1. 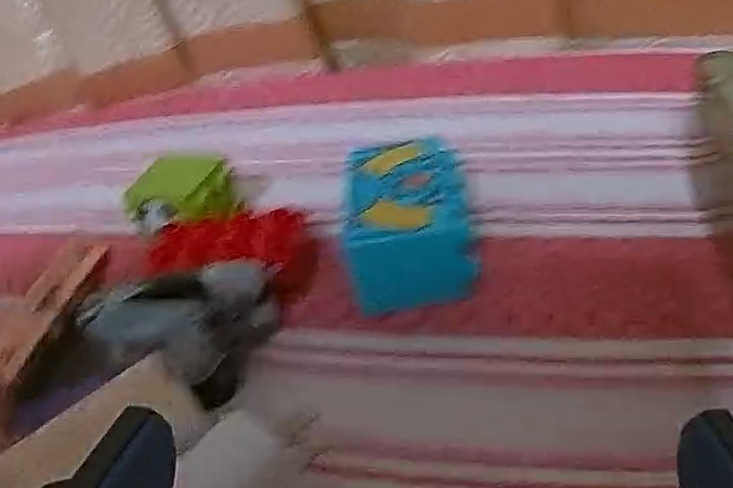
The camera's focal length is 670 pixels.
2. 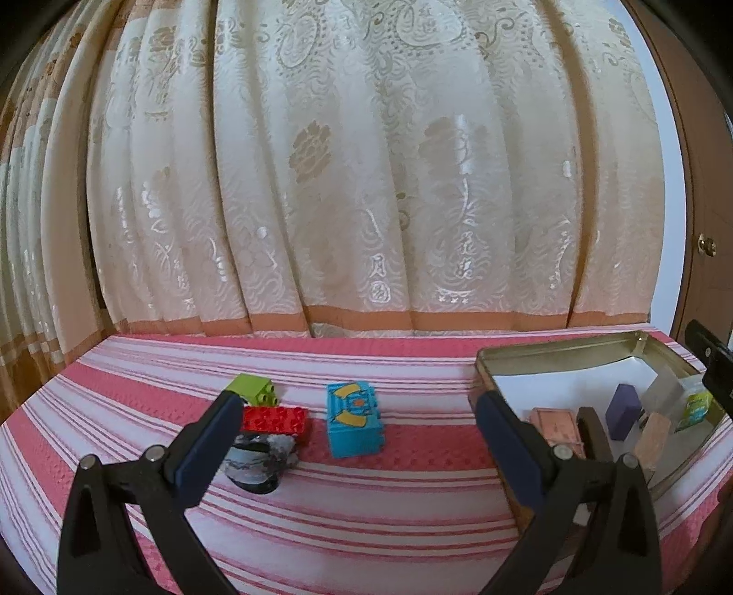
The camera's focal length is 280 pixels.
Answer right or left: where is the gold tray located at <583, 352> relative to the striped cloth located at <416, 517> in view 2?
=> Right.
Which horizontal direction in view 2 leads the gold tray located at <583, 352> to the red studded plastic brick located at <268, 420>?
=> Left.
